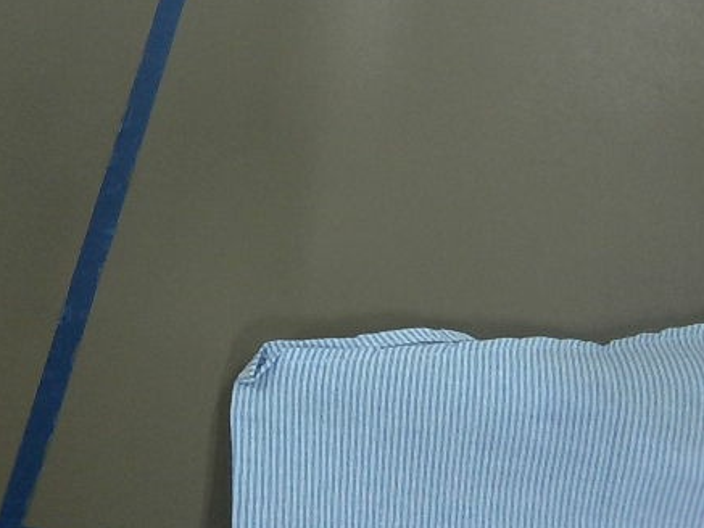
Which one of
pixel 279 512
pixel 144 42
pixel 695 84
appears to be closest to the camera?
pixel 279 512

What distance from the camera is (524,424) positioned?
0.271 meters

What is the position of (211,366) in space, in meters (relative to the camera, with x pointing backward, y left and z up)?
(-0.284, 0.053, -0.039)

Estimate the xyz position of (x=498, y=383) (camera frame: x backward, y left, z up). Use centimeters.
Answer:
(-27.3, -5.3, -4.3)

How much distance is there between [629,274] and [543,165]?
0.057 meters

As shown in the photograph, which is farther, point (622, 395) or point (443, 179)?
point (443, 179)

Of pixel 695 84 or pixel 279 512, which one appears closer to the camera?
pixel 279 512

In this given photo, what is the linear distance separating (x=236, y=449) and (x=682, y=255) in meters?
0.197

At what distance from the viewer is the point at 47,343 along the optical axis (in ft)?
0.918

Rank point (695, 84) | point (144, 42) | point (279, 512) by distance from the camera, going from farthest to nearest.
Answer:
point (695, 84) → point (144, 42) → point (279, 512)

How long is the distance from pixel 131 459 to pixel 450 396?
118 millimetres

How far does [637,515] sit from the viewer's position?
10.65 inches

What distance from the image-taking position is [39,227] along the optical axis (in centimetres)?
28.7

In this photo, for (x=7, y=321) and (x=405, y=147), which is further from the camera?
(x=405, y=147)

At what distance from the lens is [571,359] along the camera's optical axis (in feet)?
0.910

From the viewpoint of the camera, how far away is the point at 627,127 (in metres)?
0.320

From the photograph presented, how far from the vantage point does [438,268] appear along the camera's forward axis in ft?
0.983

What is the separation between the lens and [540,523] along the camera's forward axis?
0.884ft

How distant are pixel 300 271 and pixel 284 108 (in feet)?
0.222

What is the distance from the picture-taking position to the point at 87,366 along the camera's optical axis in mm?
280

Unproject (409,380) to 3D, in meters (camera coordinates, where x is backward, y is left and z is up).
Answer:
(-0.272, -0.021, -0.042)

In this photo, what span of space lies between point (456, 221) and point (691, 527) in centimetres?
14.1

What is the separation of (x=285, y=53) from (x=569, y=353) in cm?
16.5
